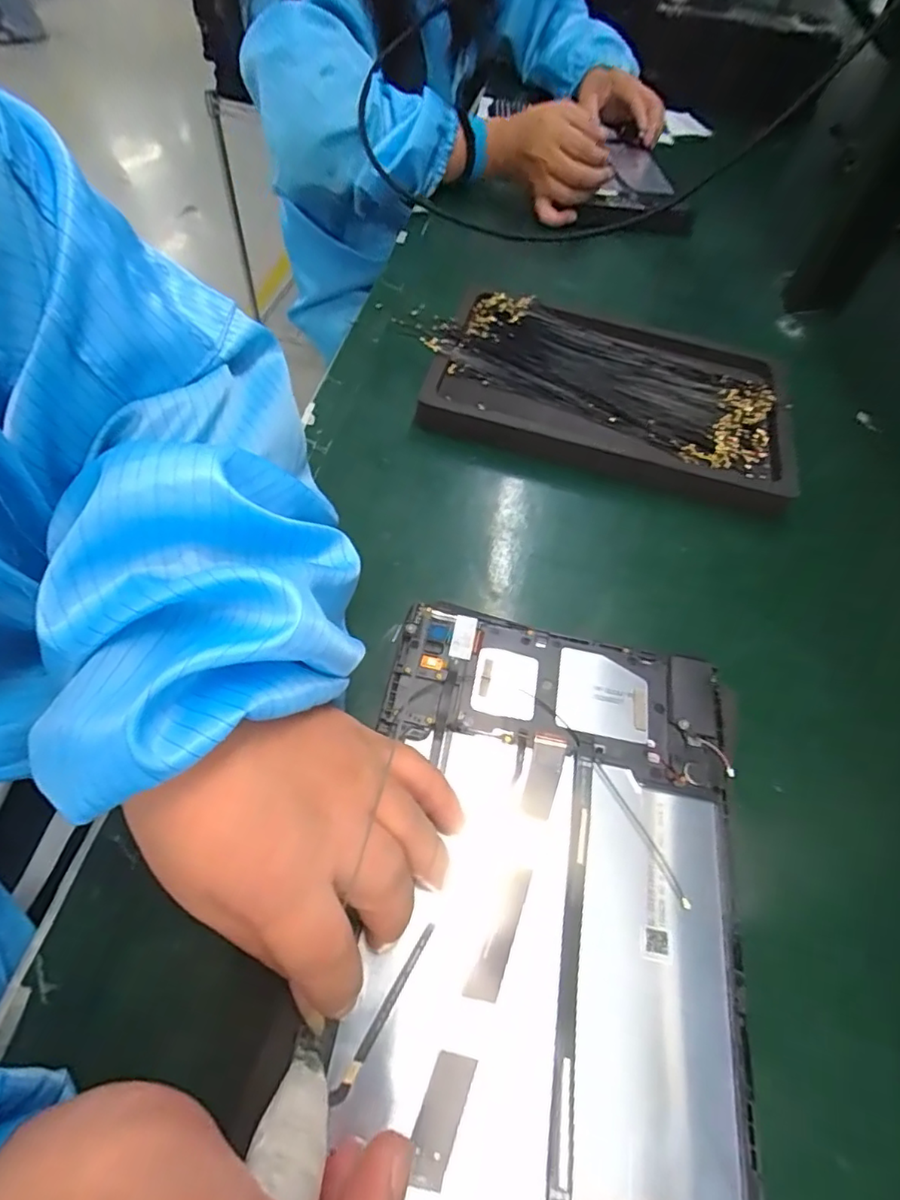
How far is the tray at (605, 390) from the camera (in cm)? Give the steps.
Edges: (427, 341), (792, 433)
Physical size ≈ 26.9 cm
Size in pixels = √((792 − 427)² + (433 − 341)²) = 376 px
Focal length ≈ 580 px
Depth = focal length × physical size ÷ size in pixels = 580 × 26.9 ÷ 376 = 41.5 cm
